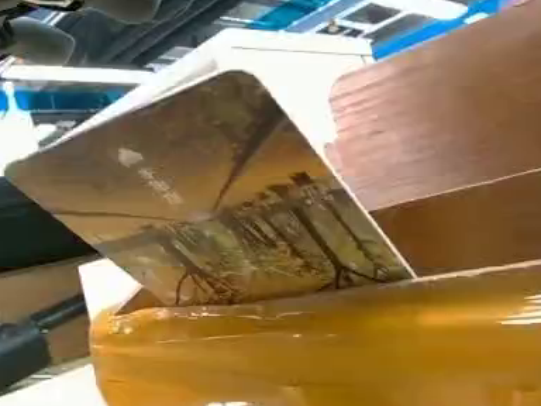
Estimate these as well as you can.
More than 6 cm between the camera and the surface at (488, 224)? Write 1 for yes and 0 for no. 1
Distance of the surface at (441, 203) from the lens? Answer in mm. Looks like 134 mm.
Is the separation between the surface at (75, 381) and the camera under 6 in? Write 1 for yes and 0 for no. 0
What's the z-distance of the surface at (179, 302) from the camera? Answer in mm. The surface at (179, 302) sits about 134 mm away.
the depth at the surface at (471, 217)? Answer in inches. It's 5.2 in away.
